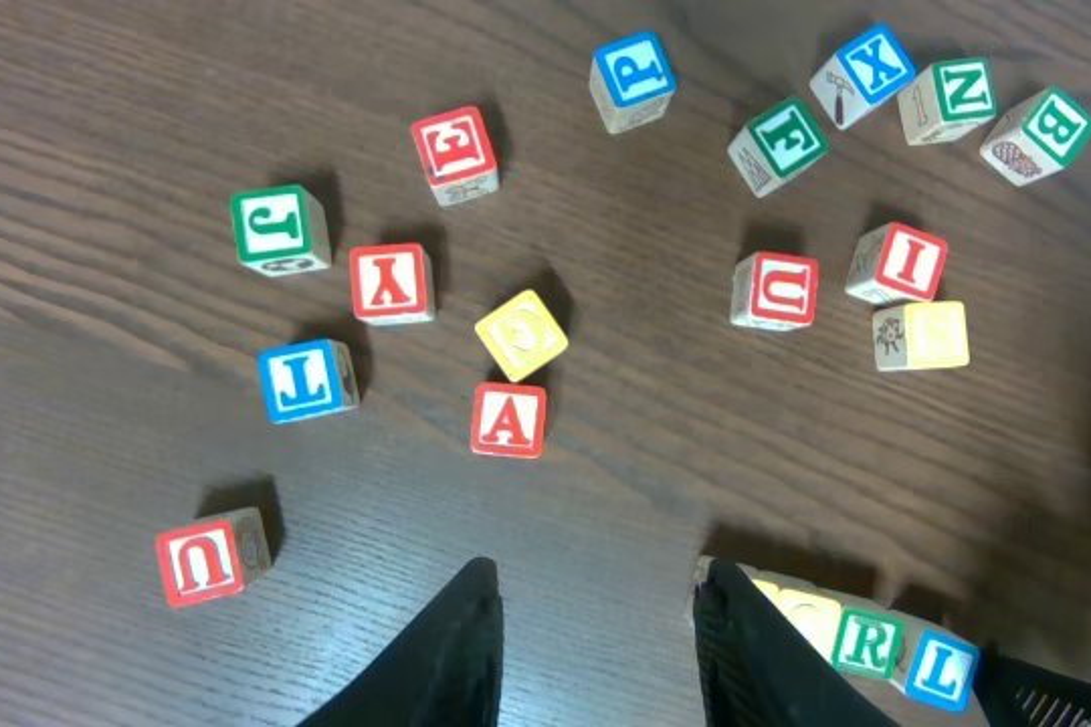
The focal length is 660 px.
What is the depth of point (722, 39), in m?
0.330
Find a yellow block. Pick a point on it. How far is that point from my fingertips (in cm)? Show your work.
Where the fingertips would meet: pixel (587, 596), depth ≈ 9.5 cm
Yellow block: pixel (520, 332), depth ≈ 28.3 cm
Forward = object depth - fingertip depth = 28.3 - 9.5 = 18.8 cm
Right of the fingertips ≈ -3.1 cm
Down from the fingertips ≈ -4.7 cm
Straight-line distance = √(forward² + right² + down²) = √(18.8² + (-3.1)² + (-4.7)²) = 19.6 cm
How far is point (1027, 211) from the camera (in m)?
0.342
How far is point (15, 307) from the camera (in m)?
0.291
